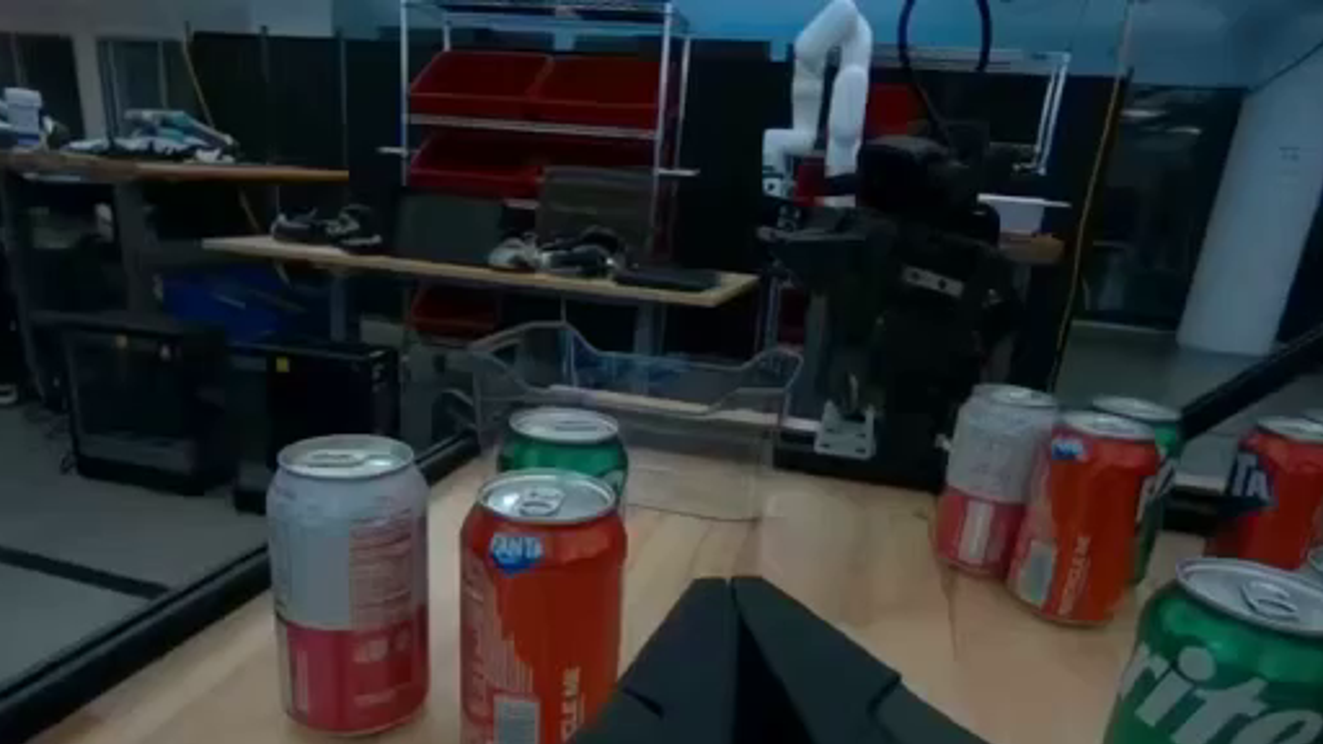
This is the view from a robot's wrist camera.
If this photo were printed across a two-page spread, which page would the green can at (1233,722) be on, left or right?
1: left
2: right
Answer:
2: right
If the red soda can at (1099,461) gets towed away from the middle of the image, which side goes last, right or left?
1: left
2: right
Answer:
1: left
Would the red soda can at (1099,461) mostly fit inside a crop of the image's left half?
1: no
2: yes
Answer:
1: no
